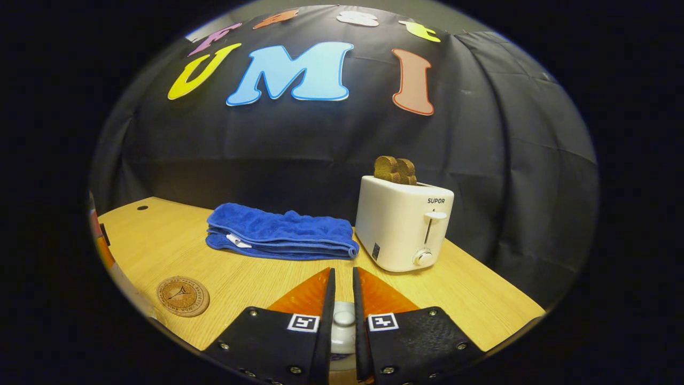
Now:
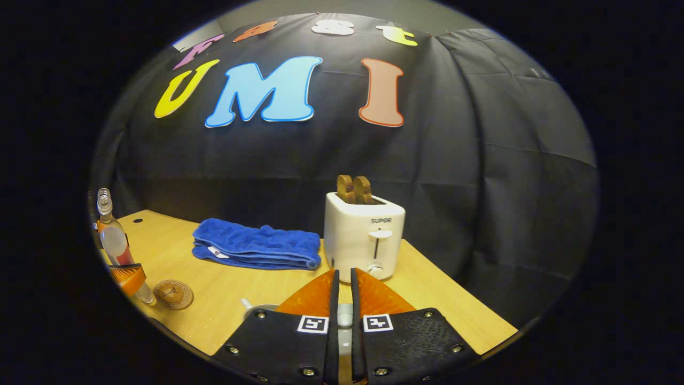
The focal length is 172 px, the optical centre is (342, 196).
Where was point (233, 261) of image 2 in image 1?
[257, 251]
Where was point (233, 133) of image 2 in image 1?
[259, 112]
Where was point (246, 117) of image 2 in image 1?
[274, 95]
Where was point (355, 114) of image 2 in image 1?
[388, 99]
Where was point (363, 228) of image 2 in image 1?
[417, 209]
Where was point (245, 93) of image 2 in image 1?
[272, 72]
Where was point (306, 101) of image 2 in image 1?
[341, 82]
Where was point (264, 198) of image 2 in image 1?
[290, 182]
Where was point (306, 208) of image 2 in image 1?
[336, 194]
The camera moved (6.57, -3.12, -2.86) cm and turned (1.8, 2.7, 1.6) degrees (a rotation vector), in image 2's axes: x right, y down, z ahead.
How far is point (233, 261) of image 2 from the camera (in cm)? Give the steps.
In image 1: (257, 251)
Lens distortion: too large to triangulate
Depth ≈ 27.5 cm
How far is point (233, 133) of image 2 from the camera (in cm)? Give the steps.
In image 1: (259, 112)
Lens distortion: too large to triangulate
Depth ≈ 38.3 cm
